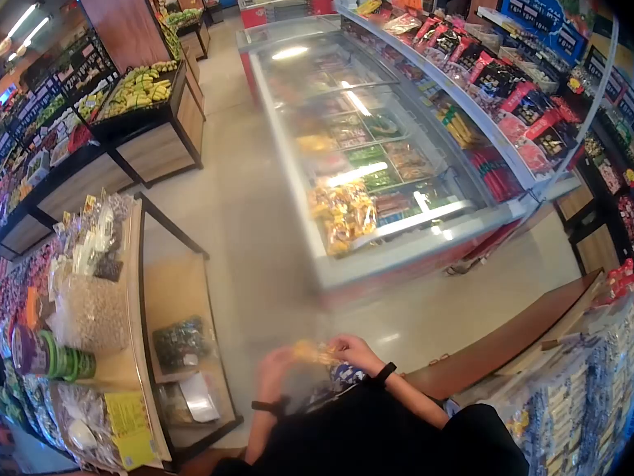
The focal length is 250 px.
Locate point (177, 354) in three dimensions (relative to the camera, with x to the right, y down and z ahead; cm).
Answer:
(-81.2, 68.2, 119.4)

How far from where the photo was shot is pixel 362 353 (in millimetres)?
517

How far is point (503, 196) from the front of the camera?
811mm

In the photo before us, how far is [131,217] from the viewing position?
0.883 m

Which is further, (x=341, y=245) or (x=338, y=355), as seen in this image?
(x=341, y=245)

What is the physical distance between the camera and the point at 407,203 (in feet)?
3.390

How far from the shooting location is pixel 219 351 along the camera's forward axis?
51.37 inches

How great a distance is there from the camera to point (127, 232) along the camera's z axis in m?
0.846

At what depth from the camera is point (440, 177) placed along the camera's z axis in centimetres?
106.7

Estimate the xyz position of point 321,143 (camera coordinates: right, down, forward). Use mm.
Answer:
(28, -478, 1212)

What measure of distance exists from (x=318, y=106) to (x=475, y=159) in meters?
0.927

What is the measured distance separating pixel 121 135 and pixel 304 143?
1438mm

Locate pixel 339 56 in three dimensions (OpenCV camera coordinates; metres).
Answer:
(0.208, -1.489, 1.674)

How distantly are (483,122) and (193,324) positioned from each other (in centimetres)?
174.4

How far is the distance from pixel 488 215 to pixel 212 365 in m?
1.576

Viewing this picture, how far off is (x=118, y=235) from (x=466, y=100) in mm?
1497

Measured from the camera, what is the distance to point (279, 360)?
549 millimetres

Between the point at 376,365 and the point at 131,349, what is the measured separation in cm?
81.4

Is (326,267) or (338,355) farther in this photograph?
(326,267)

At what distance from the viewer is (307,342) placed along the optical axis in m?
0.641
